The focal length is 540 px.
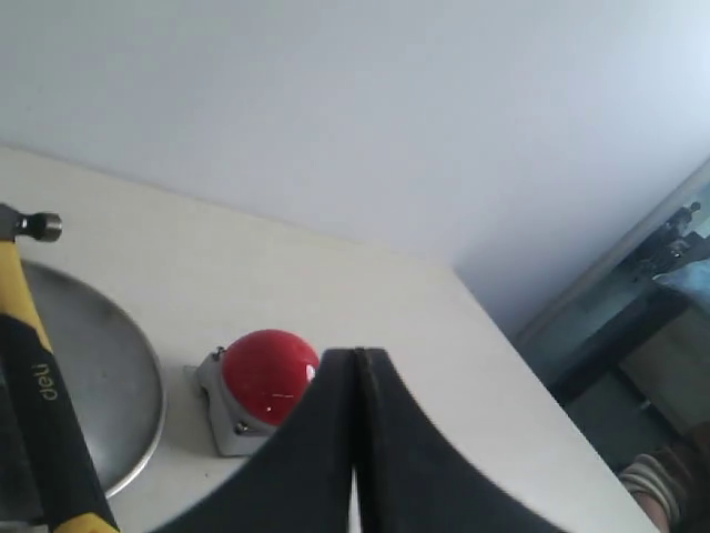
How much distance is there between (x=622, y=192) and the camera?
1.177 meters

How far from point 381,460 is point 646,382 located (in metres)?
3.720

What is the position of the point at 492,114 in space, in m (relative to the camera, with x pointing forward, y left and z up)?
(0.802, -0.203, 0.185)

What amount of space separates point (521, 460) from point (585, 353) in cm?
178.9

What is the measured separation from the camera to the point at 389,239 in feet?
3.011

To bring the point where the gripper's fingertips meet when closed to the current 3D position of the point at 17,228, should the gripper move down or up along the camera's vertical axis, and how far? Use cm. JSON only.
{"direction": "up", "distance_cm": 4.2}

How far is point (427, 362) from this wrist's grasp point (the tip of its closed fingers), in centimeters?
63.2

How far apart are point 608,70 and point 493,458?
600mm

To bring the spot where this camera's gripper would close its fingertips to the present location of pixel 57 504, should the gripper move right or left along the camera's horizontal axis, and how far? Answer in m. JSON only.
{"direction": "left", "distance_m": 0.152}

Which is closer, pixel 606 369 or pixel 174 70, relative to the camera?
pixel 174 70

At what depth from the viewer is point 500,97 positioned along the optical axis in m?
0.783

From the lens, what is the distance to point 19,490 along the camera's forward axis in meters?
0.305

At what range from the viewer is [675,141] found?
1.109 metres

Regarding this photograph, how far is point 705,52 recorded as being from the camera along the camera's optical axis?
0.925 meters

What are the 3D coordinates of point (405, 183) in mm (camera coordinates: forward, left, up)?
(826, -80, 87)

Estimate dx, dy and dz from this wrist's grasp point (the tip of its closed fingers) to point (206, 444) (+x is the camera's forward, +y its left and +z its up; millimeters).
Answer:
(291, 111, -120)

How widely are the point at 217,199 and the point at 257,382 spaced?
324 mm

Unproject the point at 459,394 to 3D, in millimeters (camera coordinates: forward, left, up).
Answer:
(720, -140, -201)

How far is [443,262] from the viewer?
3.452 ft

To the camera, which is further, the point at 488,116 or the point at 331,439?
the point at 488,116

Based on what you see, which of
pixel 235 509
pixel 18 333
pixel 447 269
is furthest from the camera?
pixel 447 269

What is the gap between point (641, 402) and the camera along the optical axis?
3.267 metres

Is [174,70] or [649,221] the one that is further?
[649,221]

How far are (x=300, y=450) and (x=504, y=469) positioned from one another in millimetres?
651

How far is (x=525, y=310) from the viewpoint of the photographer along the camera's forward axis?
4.652 feet

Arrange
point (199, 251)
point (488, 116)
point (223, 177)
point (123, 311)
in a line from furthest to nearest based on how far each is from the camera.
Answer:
point (488, 116)
point (223, 177)
point (199, 251)
point (123, 311)

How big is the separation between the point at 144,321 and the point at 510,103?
59.4 cm
